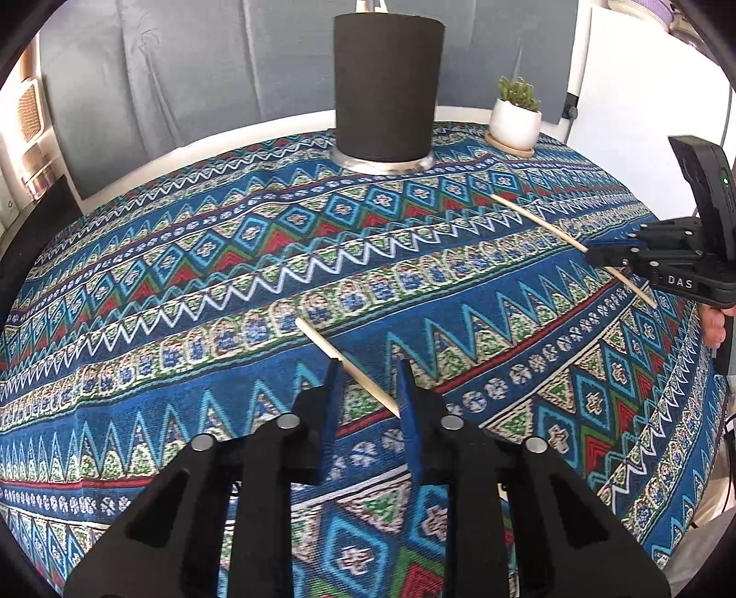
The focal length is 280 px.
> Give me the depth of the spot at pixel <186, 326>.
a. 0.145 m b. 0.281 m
a
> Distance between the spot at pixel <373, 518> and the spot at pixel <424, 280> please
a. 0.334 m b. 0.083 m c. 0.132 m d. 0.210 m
c
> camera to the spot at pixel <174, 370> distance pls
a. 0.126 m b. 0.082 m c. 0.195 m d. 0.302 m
a
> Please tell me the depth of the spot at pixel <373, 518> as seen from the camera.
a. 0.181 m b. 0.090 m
b
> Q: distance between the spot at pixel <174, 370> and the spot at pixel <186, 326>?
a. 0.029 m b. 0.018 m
a
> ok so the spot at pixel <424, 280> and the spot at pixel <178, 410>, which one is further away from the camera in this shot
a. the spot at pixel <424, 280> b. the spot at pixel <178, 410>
a
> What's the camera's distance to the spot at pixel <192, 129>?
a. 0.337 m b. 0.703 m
a
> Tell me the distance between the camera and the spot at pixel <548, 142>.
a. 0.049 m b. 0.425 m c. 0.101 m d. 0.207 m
b
